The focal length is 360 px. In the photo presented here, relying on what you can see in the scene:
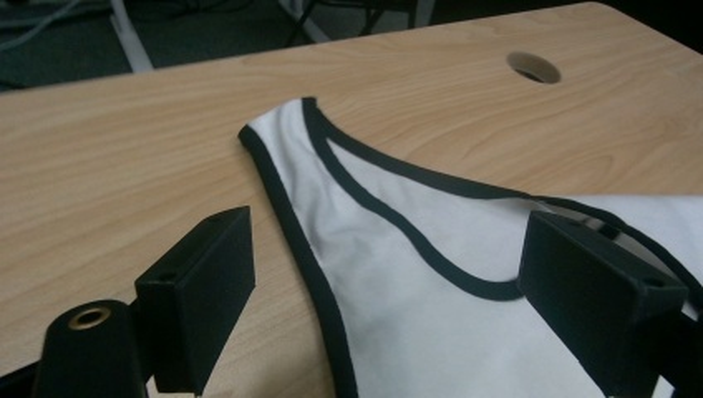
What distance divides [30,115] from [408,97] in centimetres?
22.2

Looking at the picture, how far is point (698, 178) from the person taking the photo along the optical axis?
0.249 m

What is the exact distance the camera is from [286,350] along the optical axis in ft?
0.446

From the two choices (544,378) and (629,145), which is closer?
(544,378)

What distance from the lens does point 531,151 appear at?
239mm

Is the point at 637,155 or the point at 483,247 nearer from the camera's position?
the point at 483,247

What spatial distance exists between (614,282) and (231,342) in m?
0.122

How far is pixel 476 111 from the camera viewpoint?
25.7cm

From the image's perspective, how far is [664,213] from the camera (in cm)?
19.8

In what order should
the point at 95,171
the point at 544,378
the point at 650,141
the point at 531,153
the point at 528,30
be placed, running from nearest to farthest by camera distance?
the point at 544,378, the point at 95,171, the point at 531,153, the point at 650,141, the point at 528,30

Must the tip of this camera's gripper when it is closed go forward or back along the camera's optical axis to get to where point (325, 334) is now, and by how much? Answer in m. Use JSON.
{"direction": "forward", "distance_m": 0.028}

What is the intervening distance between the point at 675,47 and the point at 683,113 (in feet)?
0.511

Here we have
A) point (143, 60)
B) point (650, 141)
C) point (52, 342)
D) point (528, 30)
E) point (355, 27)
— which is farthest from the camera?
point (355, 27)

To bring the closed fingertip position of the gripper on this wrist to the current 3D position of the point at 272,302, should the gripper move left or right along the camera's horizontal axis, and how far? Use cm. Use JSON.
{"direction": "left", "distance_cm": 4.2}

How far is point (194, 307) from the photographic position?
0.067 metres

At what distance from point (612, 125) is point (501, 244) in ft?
0.579

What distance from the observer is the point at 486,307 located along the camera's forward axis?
0.517 feet

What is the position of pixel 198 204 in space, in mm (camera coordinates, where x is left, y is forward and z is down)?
(73, 170, 3)

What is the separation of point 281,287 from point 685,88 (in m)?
0.415

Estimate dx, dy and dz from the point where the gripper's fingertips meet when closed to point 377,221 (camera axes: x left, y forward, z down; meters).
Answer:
(-0.003, 0.060, 0.003)

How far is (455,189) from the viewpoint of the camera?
20.1cm

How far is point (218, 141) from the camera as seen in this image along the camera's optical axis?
7.79 inches

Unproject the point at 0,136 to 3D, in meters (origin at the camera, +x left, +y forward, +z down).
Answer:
(0.173, 0.177, -0.031)

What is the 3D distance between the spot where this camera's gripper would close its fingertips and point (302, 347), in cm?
6.2

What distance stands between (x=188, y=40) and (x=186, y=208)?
1586 mm

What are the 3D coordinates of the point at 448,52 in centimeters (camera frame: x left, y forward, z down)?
(-8.3, 30.8, -12.6)
